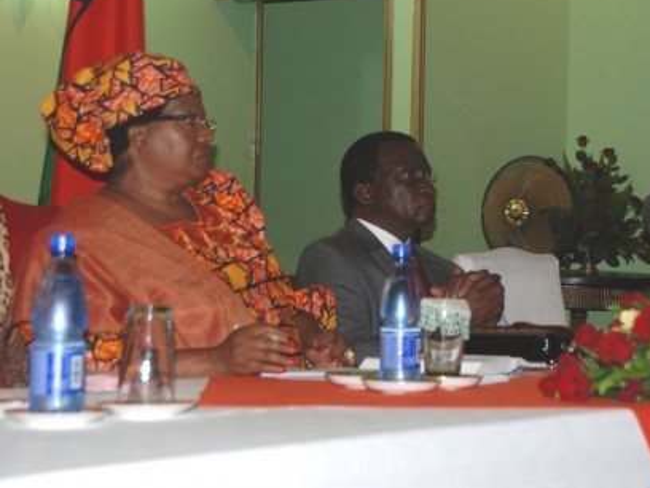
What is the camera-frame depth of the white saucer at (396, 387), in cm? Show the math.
Edges: (364, 384), (437, 386)
True span parallel to the image plane ≈ 12.6 cm
Apparent span = sqrt((437 - 364)^2 + (386 - 384)^2) = 73 px
Focal length ≈ 1410 px
Distance from the camera = focal length * true span / apparent span = 1410 * 12.6 / 73 = 243.4 cm
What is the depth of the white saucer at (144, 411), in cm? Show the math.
Edges: (104, 408), (195, 406)
True span parallel to the image plane ≈ 13.2 cm
Apparent span = sqrt((195 - 104)^2 + (408 - 406)^2) = 91 px
Distance from the camera = focal length * true span / apparent span = 1410 * 13.2 / 91 = 204.5 cm
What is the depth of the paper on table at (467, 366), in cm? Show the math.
Edges: (358, 366), (545, 364)
True span parallel to the image plane ≈ 37.3 cm
Apparent span = sqrt((545 - 358)^2 + (366 - 364)^2) = 187 px
Distance from the camera = focal length * true span / apparent span = 1410 * 37.3 / 187 = 281.2 cm
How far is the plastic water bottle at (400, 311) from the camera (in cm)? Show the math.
Edges: (400, 243), (400, 380)
True span parallel to the image plane ≈ 24.5 cm
Apparent span = 380 - 243 = 137 px
Distance from the camera = focal length * true span / apparent span = 1410 * 24.5 / 137 = 252.2 cm
